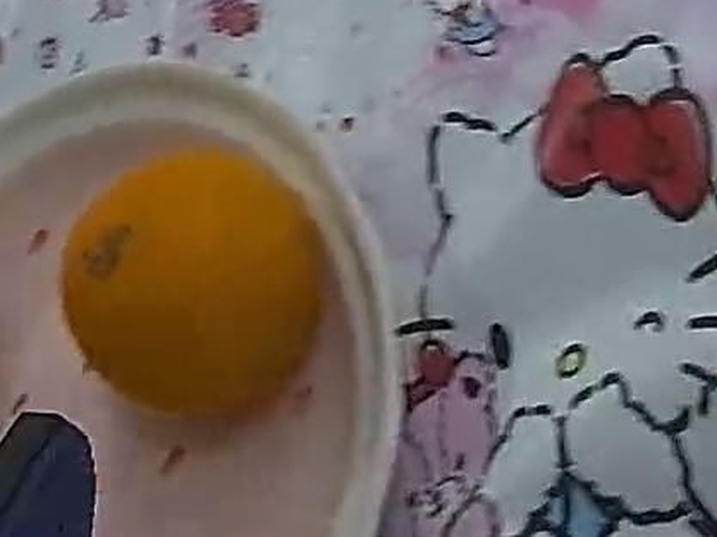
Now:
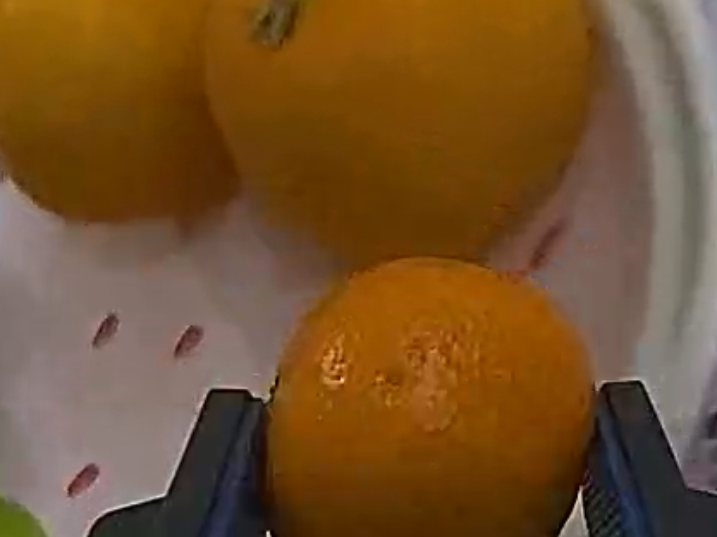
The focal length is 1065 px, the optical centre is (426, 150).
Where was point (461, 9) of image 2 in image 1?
[217, 240]
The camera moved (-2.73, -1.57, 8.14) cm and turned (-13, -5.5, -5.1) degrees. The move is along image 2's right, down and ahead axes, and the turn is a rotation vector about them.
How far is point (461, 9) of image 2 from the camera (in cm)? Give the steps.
In image 1: (217, 240)
Lens distortion: small
With the camera's turn undone = (217, 240) rotated by (13, 5.5, 5.1) degrees = (324, -17)
Shift in x = 324 - 461 = -137 px
Pixels from centre = 324 - 426 = -102 px
Depth = (focal length * move right - pixels from centre * move ahead) / shift = (1065 * (-2.73) - (-102) * 8.14) / (-137) = (-2907.45 - (-830.28)) / (-137) = -2077.17 / (-137) = 15.2 cm
